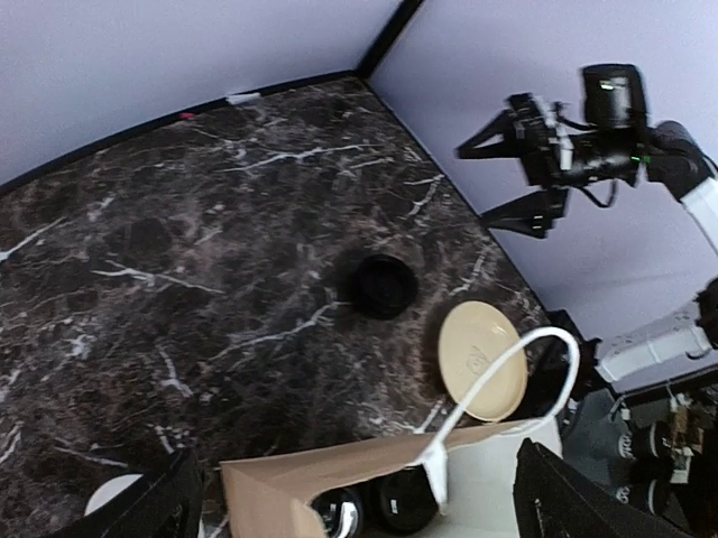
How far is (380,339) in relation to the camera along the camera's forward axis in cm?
54.0

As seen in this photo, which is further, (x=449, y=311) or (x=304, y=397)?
(x=449, y=311)

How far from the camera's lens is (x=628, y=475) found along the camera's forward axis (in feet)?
2.18

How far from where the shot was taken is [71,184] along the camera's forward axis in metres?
0.42

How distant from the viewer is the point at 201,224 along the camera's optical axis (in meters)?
0.49

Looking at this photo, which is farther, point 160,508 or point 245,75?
point 245,75

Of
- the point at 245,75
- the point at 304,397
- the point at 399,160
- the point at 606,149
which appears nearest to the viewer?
the point at 606,149

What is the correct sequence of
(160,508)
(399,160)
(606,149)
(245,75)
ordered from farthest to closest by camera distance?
(399,160) > (245,75) > (606,149) > (160,508)

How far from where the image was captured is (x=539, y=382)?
637mm

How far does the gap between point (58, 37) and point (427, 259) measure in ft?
2.06

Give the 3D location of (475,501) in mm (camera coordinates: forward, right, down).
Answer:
(315, 122, 225)

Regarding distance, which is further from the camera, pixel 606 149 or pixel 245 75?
pixel 245 75

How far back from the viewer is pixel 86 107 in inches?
15.92

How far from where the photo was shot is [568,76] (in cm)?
56.1

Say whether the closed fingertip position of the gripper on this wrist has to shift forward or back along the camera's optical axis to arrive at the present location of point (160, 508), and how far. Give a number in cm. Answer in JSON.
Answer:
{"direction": "back", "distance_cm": 2.3}

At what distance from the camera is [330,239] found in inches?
22.49

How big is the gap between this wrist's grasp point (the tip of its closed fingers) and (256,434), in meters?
0.36

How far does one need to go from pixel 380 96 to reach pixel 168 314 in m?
0.71

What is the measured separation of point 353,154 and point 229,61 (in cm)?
27.3

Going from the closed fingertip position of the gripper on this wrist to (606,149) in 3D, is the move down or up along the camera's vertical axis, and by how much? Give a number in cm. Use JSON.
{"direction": "up", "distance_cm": 18.1}

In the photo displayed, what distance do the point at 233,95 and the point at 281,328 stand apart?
1.386ft

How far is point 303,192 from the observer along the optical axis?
0.58m

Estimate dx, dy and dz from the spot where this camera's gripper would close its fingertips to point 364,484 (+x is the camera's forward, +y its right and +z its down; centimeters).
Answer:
(24.0, 1.1, 15.3)

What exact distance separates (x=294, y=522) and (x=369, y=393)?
0.34 meters

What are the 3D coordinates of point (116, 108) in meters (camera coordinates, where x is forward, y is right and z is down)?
(0.447, -0.334, -0.232)

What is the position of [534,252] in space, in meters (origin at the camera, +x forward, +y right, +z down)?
(0.787, 0.410, -0.039)

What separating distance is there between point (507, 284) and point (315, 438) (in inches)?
19.17
